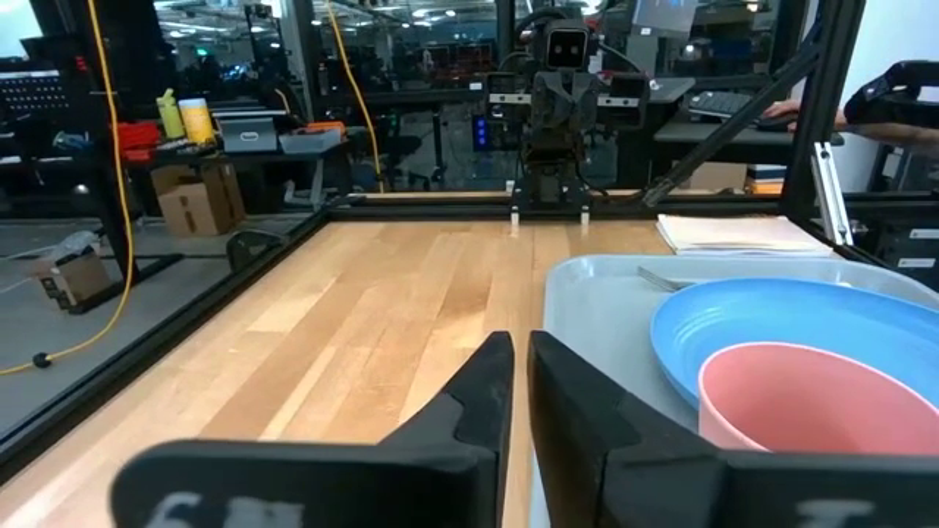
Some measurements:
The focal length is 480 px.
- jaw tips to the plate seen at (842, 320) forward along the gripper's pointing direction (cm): 28
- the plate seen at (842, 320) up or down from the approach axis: down
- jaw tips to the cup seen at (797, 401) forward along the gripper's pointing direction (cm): 9
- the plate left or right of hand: right
